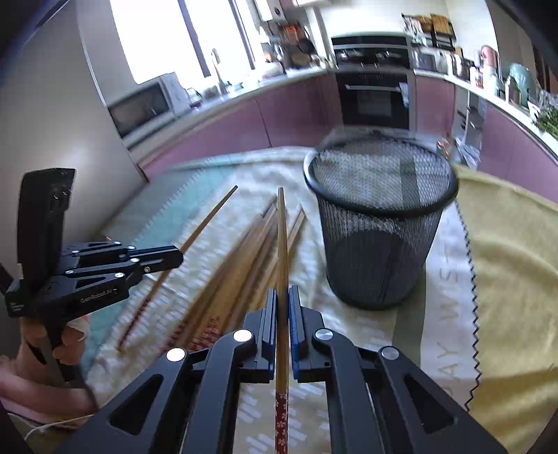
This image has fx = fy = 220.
(1) What's the depth to the spot at (255, 133)? (in centimeters)
Solution: 105.2
(2) At what distance from the camera does the spot at (239, 268) appear? (in centimeters)
Solution: 20.8
(3) How far does the spot at (170, 277) sit from the spot at (288, 294)? (in centimeters)
Solution: 17.1
(4) Need to know the nearer one: the spot at (432, 105) or the spot at (288, 294).
Solution: spot at (288, 294)
